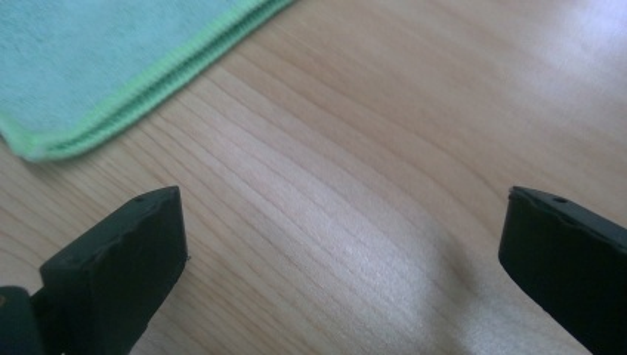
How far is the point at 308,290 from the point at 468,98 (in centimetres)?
10.6

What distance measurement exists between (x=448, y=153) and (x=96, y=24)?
0.172 meters

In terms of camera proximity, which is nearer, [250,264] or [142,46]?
[250,264]

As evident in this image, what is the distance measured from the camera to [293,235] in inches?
4.40

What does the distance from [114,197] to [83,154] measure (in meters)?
0.024

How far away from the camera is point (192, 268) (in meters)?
0.106

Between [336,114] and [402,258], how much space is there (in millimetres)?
63

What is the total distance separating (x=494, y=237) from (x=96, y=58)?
182mm

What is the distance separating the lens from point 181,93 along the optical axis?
0.451ft

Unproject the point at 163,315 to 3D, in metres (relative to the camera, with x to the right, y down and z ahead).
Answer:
(-0.047, 0.043, 0.100)

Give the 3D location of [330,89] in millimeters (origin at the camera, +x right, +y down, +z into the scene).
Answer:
(8, -38, 140)

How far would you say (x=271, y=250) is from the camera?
4.30 inches

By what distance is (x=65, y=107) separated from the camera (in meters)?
0.132

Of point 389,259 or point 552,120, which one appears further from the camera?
point 552,120

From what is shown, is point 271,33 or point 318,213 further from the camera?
point 271,33

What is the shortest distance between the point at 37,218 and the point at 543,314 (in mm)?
174

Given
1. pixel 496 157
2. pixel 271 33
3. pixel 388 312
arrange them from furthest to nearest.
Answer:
pixel 271 33 > pixel 496 157 > pixel 388 312

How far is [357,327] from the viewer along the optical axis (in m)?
0.100

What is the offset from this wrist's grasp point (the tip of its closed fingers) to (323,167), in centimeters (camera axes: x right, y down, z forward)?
(-0.5, -1.0, 1.1)

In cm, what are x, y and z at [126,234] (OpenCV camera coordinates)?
(-3.6, 1.1, 6.2)

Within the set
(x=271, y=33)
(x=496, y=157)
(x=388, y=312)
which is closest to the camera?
(x=388, y=312)

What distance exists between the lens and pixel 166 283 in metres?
0.075

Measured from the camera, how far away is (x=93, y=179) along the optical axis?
119 millimetres

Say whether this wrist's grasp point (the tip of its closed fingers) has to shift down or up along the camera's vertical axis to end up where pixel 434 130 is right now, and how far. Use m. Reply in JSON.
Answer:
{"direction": "up", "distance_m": 0.026}

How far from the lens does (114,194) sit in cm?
11.7

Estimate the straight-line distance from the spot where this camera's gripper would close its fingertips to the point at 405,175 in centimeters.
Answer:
3.0

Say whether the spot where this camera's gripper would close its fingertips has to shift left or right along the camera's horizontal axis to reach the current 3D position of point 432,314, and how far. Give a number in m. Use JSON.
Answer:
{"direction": "right", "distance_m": 0.029}
